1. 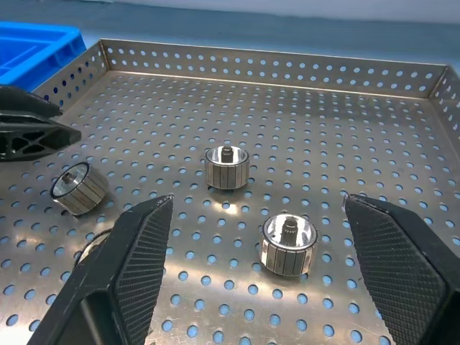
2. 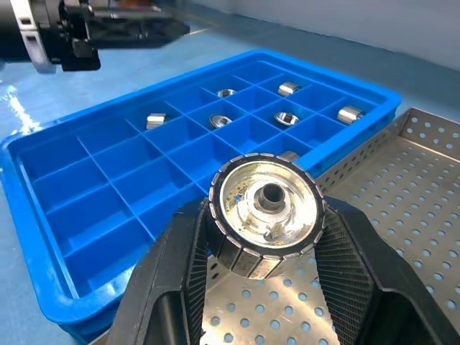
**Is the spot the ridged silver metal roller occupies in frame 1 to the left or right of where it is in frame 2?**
left

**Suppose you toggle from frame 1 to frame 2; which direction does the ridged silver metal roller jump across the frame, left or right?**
right

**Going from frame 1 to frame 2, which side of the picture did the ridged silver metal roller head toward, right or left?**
right

